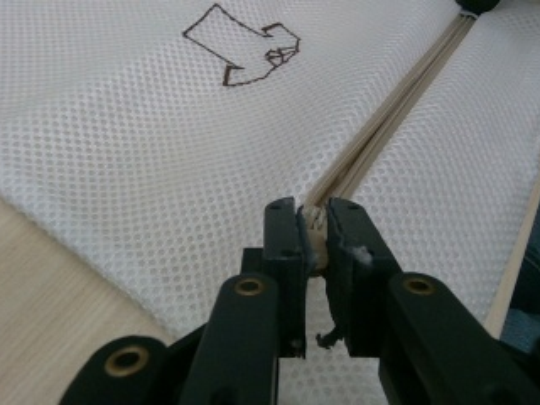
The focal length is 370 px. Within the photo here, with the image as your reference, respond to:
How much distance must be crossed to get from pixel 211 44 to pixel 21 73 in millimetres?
99

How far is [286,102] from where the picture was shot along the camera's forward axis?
19.7 centimetres

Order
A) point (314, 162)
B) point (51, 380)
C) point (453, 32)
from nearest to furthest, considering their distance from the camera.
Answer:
1. point (51, 380)
2. point (314, 162)
3. point (453, 32)

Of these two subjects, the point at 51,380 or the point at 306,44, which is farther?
the point at 306,44

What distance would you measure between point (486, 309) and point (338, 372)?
0.289 ft

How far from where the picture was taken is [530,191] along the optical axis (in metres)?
0.181

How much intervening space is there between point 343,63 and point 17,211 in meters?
0.180

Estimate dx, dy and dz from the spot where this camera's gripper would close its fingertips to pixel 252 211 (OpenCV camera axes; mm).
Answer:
(-21, 2, 51)

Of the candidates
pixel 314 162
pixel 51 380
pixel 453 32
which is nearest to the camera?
pixel 51 380

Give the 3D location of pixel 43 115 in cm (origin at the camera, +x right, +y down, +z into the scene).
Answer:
(-10.8, -4.1, 17.7)

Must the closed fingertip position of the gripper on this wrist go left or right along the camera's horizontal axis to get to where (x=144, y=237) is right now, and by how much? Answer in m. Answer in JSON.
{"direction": "left", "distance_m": 0.066}

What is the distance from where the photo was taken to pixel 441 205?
6.44 inches

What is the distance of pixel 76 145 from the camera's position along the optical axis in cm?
17.2

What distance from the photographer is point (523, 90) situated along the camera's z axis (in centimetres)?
20.6

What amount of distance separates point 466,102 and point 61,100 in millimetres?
210

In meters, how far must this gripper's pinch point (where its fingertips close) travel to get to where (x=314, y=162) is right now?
0.064

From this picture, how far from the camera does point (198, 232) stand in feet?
0.506

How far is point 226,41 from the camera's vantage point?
212 millimetres

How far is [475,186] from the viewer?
0.562ft

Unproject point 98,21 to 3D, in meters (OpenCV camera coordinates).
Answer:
(-0.099, -0.105, 0.214)

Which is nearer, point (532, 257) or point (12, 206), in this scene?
point (12, 206)

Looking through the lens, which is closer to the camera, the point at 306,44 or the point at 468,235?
the point at 468,235

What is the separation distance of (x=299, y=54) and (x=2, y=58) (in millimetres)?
158

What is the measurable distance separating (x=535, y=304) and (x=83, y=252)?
0.308 m

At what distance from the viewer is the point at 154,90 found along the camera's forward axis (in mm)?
192

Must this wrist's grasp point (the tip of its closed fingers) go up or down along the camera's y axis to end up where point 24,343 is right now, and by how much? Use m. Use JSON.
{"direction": "down", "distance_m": 0.049}

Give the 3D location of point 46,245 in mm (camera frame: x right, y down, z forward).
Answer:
(-92, 18, 153)
